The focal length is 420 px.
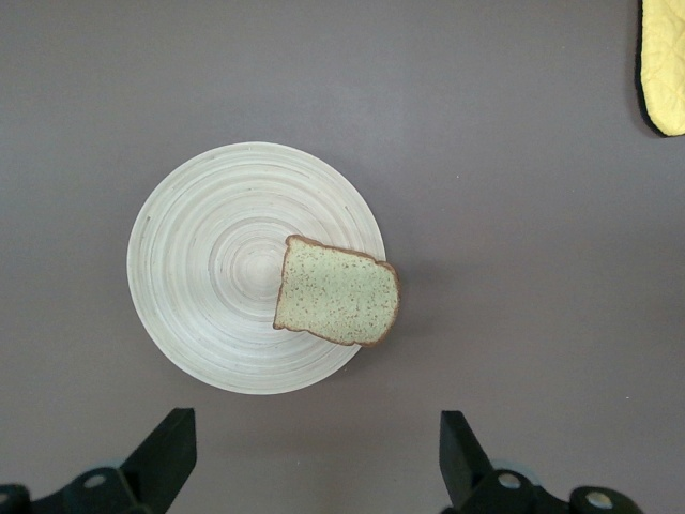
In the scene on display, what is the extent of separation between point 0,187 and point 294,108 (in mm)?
365

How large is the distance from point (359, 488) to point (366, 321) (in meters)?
0.264

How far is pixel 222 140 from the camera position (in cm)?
49.3

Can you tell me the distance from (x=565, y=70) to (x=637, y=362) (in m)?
0.390

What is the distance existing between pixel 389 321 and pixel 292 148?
0.234 metres

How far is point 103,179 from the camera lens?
0.495 m

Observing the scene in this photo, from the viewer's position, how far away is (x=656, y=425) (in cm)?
56.7

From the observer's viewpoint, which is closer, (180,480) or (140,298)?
(180,480)

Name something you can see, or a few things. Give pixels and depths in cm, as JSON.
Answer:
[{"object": "plate", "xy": [209, 269], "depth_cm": 50.3}]

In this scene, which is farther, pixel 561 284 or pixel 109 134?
pixel 561 284

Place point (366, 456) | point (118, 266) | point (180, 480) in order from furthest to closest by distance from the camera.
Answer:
point (366, 456), point (118, 266), point (180, 480)

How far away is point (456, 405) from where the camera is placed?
55.5 cm

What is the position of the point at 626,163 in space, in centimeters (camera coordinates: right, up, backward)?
(34.6, 12.1, -50.6)

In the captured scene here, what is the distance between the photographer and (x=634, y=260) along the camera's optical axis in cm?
52.6

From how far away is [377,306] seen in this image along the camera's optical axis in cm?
47.1

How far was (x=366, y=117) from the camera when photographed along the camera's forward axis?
1.611 ft

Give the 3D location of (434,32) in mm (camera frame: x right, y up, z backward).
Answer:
(102, 265, -476)

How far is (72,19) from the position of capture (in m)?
0.464
